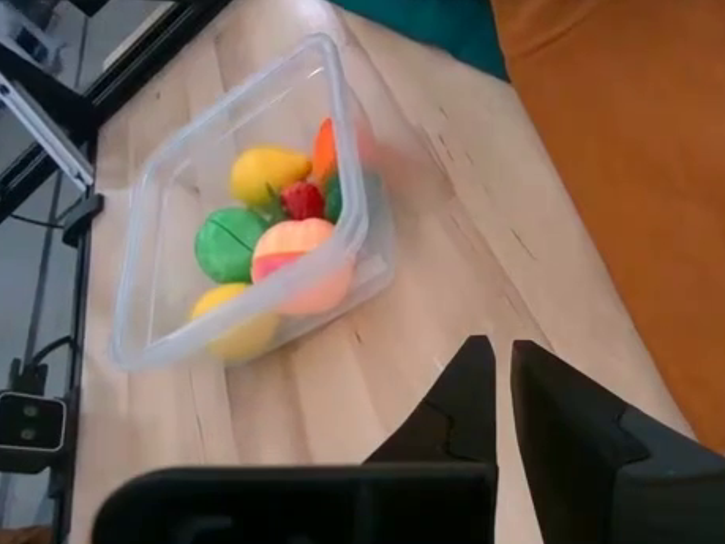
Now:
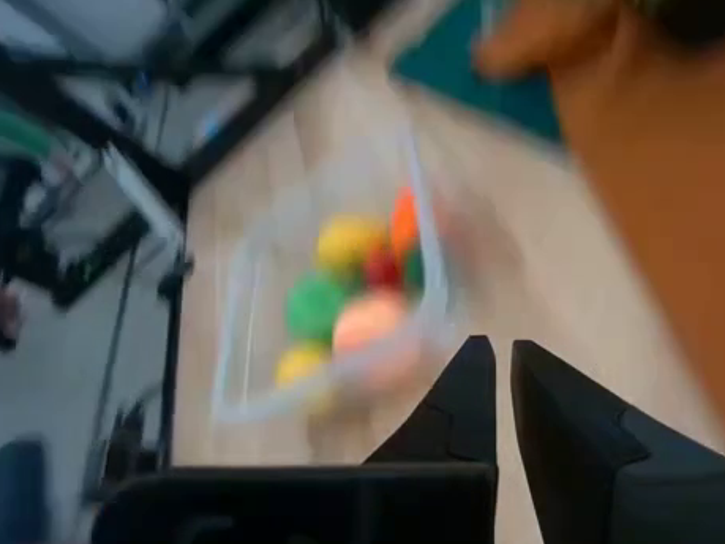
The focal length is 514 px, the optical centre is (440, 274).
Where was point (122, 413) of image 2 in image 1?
[19, 361]
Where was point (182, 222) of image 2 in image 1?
[90, 162]
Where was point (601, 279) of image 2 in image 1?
[533, 206]
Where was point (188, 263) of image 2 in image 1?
[97, 208]
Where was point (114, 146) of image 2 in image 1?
[1, 69]
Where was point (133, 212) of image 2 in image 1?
[33, 150]
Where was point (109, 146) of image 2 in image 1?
out of view
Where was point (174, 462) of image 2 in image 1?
[82, 416]
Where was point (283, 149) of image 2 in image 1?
[202, 78]
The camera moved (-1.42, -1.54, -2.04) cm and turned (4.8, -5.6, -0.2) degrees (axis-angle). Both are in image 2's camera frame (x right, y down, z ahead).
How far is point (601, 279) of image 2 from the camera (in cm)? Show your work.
Same point in image 1: (533, 206)
Lens distortion: small
With the camera's turn undone = (533, 206) rotated by (-4.8, 5.6, 0.2) degrees = (585, 249)
Parallax in y = 249 - 279 = -30 px
Pixels from centre = 249 - 274 = -25 px
Depth = (focal length * move down - pixels from centre * move ahead) / parallax = (514 * (-1.54) - (-25) * (-2.04)) / (-30) = (-791.56 - 51) / (-30) = -842.56 / (-30) = 28.1 cm
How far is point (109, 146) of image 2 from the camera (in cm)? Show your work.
Same point in image 1: out of view, so can't triangulate
Depth ~ 63.3 cm
